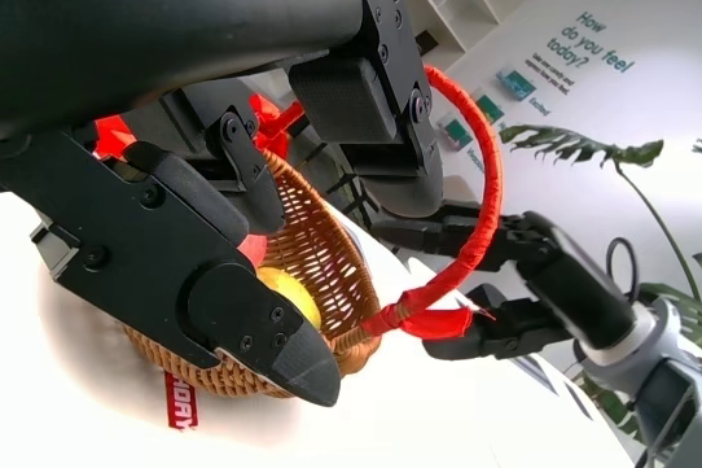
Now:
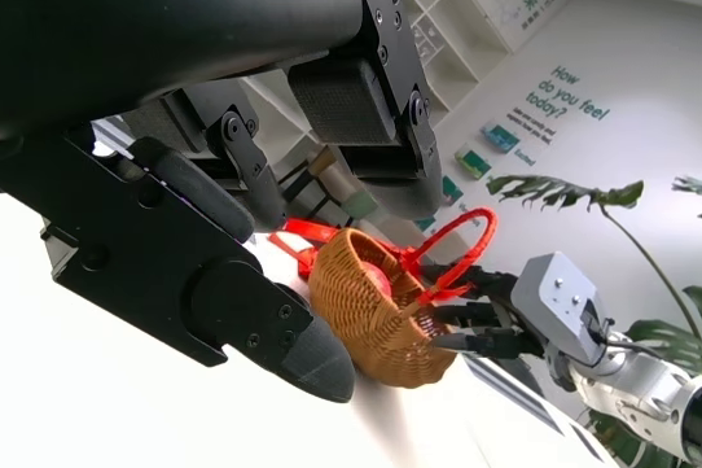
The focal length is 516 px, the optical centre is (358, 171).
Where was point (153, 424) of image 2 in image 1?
[103, 419]
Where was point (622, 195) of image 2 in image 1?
[640, 153]
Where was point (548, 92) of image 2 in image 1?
[571, 39]
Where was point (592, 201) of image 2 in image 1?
[607, 157]
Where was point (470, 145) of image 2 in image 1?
[484, 90]
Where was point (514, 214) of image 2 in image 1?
[526, 165]
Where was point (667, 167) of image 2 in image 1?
[687, 127]
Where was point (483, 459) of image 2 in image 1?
[480, 430]
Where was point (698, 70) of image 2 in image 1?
out of view
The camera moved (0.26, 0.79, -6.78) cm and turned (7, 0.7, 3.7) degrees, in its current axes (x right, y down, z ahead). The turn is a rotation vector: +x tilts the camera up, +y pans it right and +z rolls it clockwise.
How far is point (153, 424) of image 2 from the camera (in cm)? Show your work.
In image 1: (103, 419)
Lens distortion: small
With the camera's turn undone = (103, 419) rotated by (-7, -0.7, -3.7) degrees = (96, 522)
Parallax in y = 522 - 424 = 98 px
Pixels from centre = 522 - 171 = 351 px
Depth = (focal length * move down - pixels from centre * move ahead) / parallax = (516 * 0.79 - 351 * (-6.78)) / 98 = (407.64 - (-2379.78)) / 98 = 2787.42 / 98 = 28.4 cm
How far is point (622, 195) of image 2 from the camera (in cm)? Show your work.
In image 1: (640, 153)
Lens distortion: small
With the camera's turn undone = (640, 153) rotated by (-7, -0.7, -3.7) degrees = (632, 198)
Parallax in x = 632 - 622 = 10 px
Pixels from centre = 632 - 358 = 274 px
Depth = (focal length * move right - pixels from centre * move ahead) / parallax = (516 * 0.26 - 274 * (-6.78)) / 10 = (134.16 - (-1857.72)) / 10 = 1991.88 / 10 = 199.2 cm
